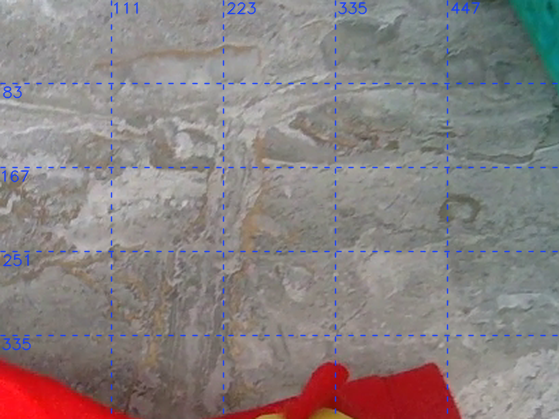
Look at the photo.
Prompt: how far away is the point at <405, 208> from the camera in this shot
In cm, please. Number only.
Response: 18.9

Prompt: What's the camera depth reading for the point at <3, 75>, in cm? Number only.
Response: 22.5

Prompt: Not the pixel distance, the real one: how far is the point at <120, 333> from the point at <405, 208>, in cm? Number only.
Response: 10.9

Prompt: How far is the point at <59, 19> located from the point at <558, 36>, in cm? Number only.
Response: 19.3

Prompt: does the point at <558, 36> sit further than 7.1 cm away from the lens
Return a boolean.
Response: True

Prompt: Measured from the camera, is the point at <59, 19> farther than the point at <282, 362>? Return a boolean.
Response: True

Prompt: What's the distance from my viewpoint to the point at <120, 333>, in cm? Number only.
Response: 18.5

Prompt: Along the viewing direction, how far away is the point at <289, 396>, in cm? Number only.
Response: 17.3

